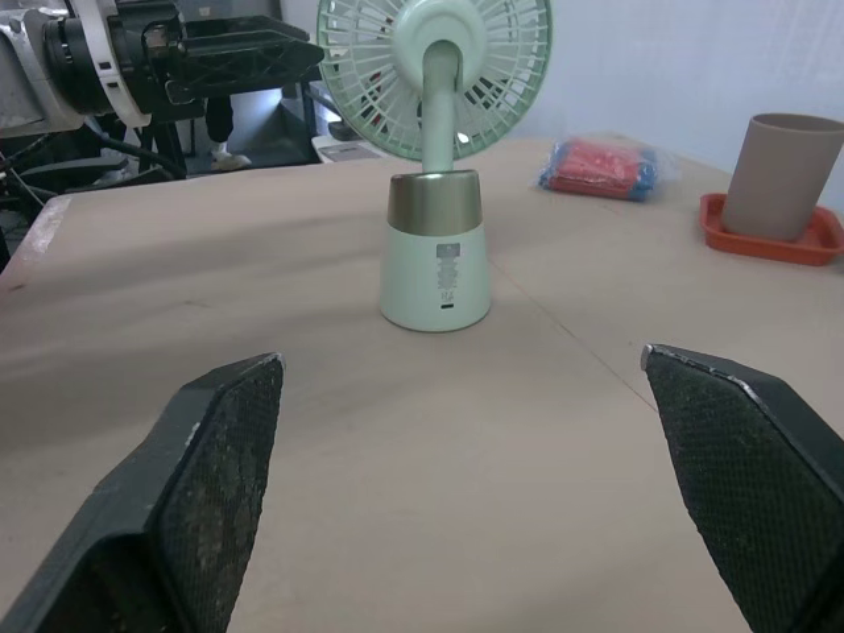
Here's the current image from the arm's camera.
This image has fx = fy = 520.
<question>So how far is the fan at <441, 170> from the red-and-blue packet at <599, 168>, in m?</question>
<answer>~0.322 meters.</answer>
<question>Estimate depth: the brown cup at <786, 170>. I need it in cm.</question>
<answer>~41.1 centimeters.</answer>
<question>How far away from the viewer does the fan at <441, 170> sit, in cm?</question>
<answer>~30.6 centimeters.</answer>
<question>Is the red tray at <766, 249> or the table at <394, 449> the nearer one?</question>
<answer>The table.</answer>
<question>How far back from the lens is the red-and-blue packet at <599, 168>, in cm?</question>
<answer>~56.1 centimeters.</answer>
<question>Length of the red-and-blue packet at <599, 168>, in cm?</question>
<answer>~11.5 centimeters.</answer>
